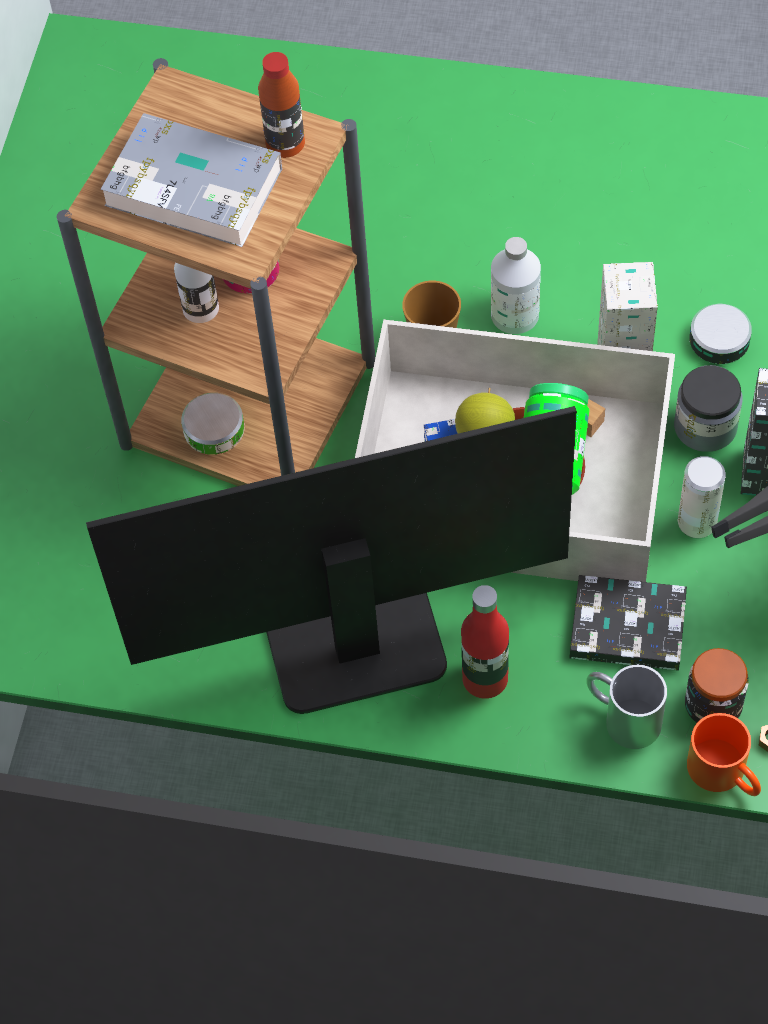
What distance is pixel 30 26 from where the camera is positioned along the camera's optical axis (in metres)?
3.45

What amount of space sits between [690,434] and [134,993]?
1101mm

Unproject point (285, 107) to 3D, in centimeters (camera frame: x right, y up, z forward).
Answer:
(-11.6, 47.4, 262.9)

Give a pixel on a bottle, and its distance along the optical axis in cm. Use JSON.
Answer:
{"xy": [196, 294], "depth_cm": 284.5}

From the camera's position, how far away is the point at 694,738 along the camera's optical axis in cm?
282.5

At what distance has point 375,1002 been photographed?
297.1cm

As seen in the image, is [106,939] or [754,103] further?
[754,103]

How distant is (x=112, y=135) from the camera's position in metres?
3.41

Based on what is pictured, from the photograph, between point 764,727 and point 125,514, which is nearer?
point 125,514

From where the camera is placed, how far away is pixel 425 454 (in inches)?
102.10

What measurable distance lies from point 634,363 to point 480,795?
1.08 m

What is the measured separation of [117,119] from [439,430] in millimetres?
791

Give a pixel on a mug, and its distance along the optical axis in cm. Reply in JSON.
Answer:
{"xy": [632, 704], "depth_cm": 290.0}

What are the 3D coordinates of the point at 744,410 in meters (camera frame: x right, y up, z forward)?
(0.502, 0.141, 3.119)

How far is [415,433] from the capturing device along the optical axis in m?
3.12

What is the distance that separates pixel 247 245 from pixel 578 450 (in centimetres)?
58.0

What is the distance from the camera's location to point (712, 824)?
12.523 ft

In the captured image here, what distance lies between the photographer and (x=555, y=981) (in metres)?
2.75

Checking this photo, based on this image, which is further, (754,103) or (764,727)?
(754,103)
